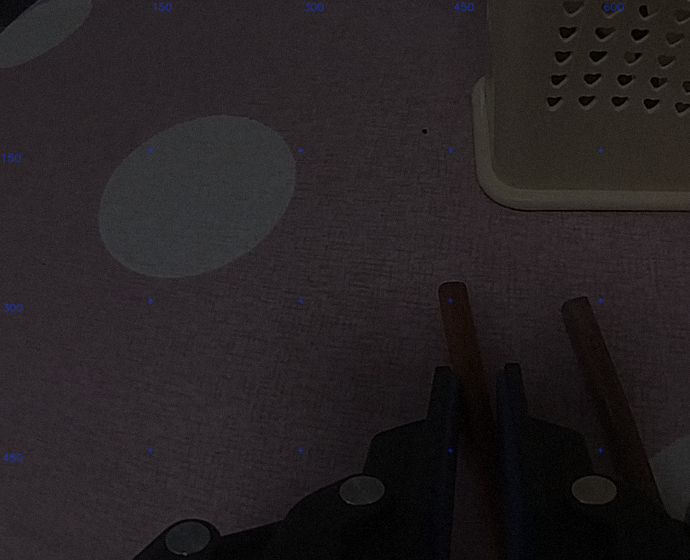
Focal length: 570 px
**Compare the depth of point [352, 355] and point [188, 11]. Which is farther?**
point [188, 11]

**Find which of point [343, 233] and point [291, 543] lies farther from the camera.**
point [343, 233]

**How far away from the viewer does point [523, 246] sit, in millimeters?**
151 mm

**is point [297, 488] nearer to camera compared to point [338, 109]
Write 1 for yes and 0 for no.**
1

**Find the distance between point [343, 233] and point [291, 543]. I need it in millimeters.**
104 mm

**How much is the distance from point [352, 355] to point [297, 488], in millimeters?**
36 mm

